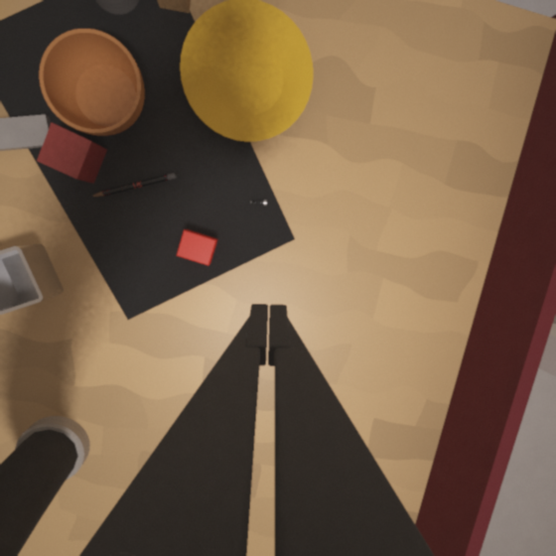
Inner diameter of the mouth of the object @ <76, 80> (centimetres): 10 cm
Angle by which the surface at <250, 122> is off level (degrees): 26°
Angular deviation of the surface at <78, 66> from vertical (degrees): 33°
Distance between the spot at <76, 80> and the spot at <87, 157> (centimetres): 10 cm
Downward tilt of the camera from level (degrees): 80°
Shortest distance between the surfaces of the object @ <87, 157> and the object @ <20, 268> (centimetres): 10 cm
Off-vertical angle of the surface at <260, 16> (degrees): 66°
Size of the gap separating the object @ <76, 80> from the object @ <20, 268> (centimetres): 15 cm
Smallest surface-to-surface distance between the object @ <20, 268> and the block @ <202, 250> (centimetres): 16 cm
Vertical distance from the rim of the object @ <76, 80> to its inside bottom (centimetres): 4 cm
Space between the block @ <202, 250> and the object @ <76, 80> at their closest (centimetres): 13 cm
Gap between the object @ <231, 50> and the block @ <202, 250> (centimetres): 13 cm
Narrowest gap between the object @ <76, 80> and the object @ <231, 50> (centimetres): 4 cm
